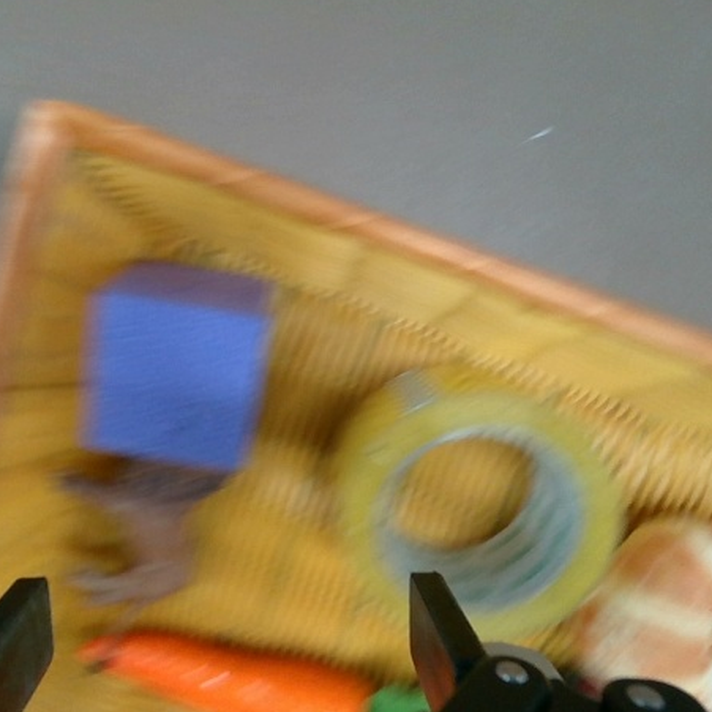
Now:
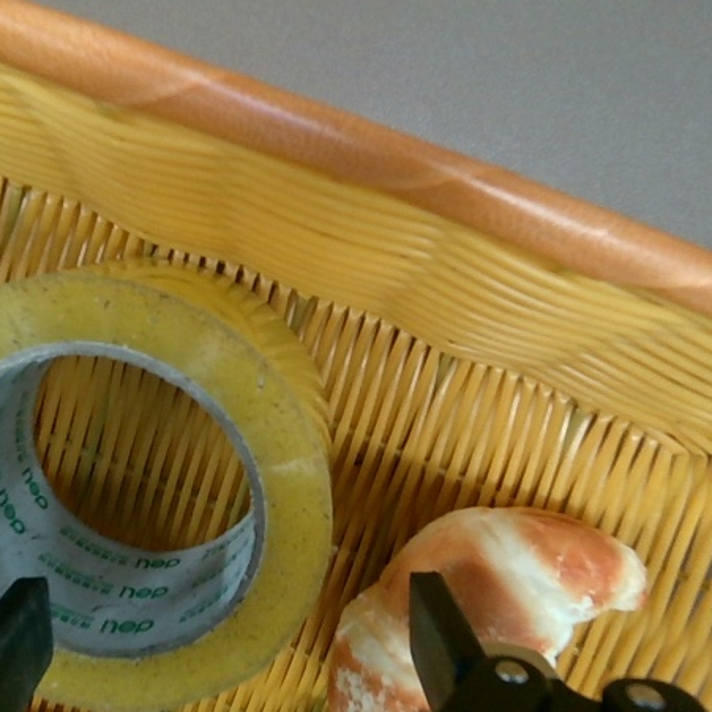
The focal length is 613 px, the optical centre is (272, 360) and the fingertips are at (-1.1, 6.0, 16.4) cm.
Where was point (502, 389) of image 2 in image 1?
[679, 442]
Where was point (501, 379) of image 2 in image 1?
[678, 436]
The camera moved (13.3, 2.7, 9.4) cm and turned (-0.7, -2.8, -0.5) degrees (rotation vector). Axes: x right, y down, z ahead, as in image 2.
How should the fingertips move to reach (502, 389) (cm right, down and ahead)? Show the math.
In image 1: (679, 442)
Lens distortion: small
Corrected for the turn = (679, 442) rotated by (0.7, 2.8, 0.5) degrees = (722, 441)
Parallax in x = 722 - 502 = 220 px
Pixels from centre = 722 - 272 = 450 px
Depth = (focal length * move right - pixels from centre * move ahead) / parallax = (613 * 13.3 - 450 * 9.4) / 220 = (8152.9 - 4230) / 220 = 3922.9 / 220 = 17.8 cm
Right of the camera = (x - centre x) * depth / focal length = (502 - 272) * 17.8 / 613 = 6.7 cm
Down from the camera = (y - centre y) * depth / focal length = (389 - 360) * 17.8 / 613 = 0.8 cm
Offset = (right, down, depth) - fingertips = (6.7, 0.8, 17.8) - (-1.1, 6.0, 16.4) = (7.8, -5.2, 1.4) cm
Is that point where the fingertips would close? no
